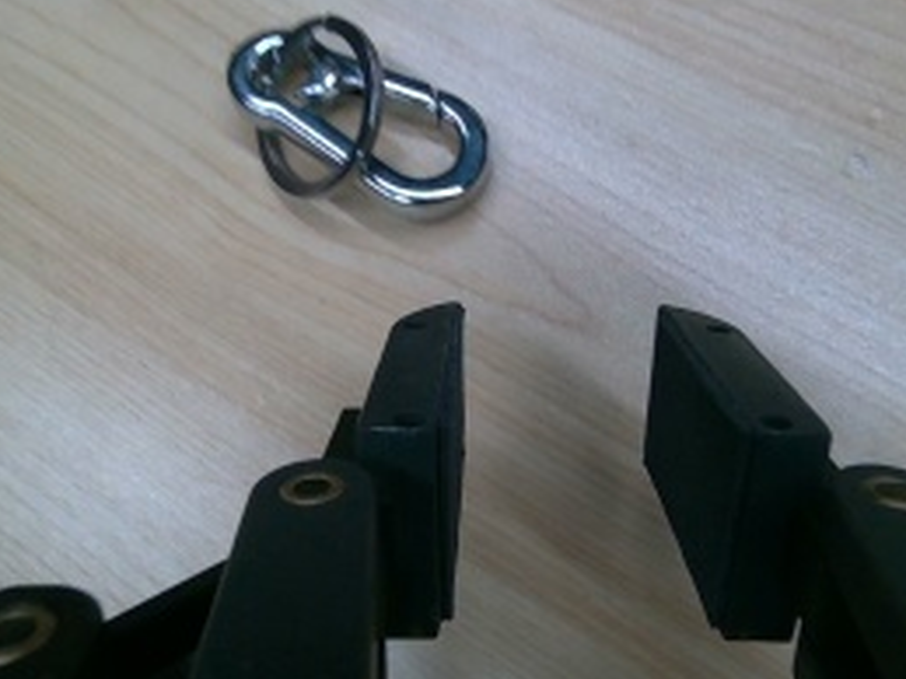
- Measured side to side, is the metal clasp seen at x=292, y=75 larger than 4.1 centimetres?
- No
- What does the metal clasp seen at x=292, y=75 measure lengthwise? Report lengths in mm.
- Around 49 millimetres
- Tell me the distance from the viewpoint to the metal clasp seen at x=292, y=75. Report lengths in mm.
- Around 135 millimetres
